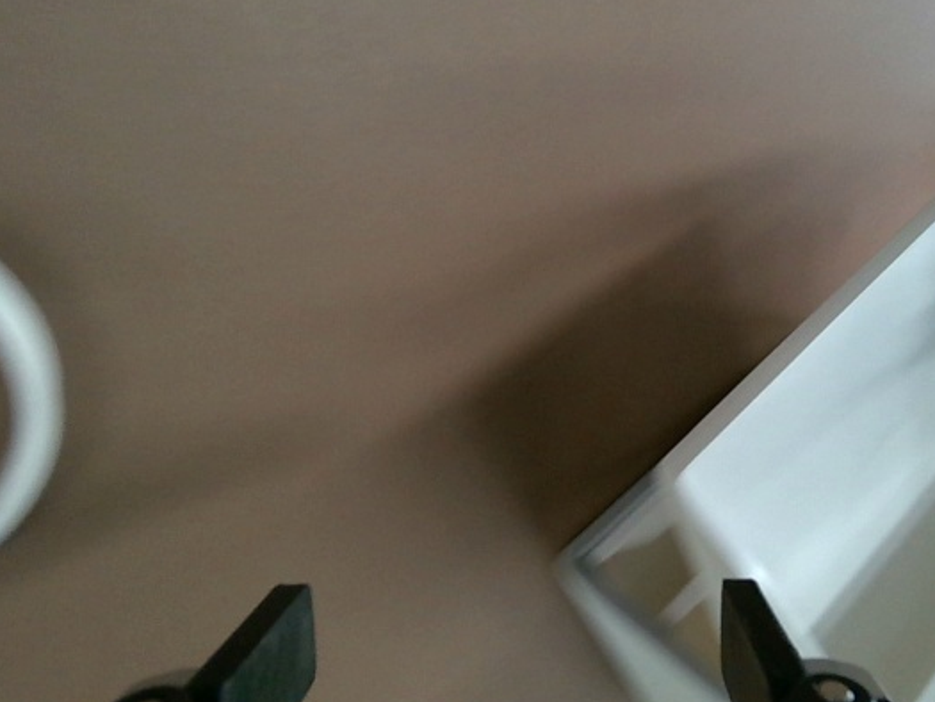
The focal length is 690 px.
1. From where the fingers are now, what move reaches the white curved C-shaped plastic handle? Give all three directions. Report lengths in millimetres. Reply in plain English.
Approximately 180 mm to the left, 51 mm up and 80 mm forward.
